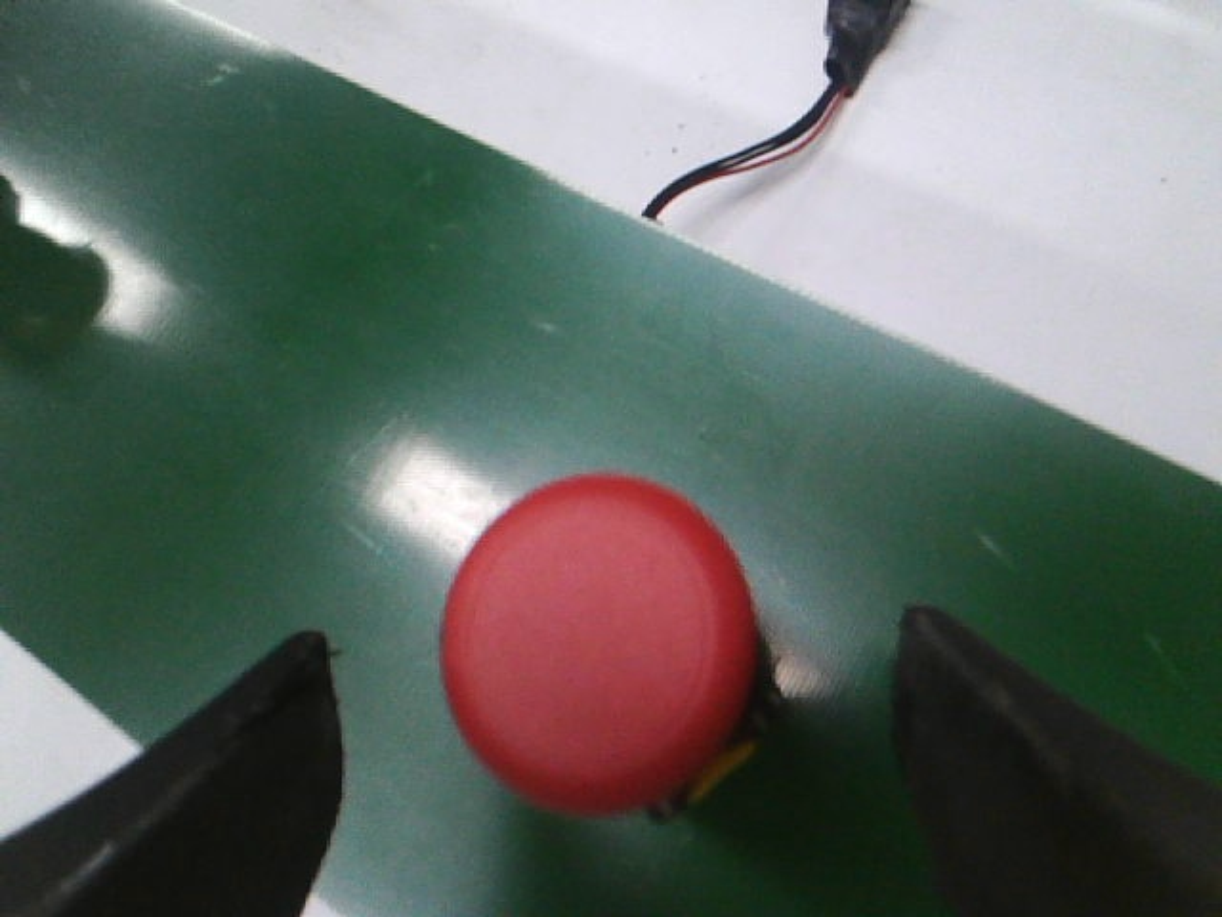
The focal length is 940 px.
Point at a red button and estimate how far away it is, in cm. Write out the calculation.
Location: (600, 625)
Endpoints: (483, 760), (715, 528)
Size in the image = √((715 − 483)² + (760 − 528)²) = 328 px
Real size ≈ 3.7 cm
Distance from the camera = focal length × real size ÷ size in the image = 940 × 3.7 ÷ 328 = 10.6 cm
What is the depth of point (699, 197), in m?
0.29
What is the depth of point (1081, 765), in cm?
7.8
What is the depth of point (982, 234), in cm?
26.8
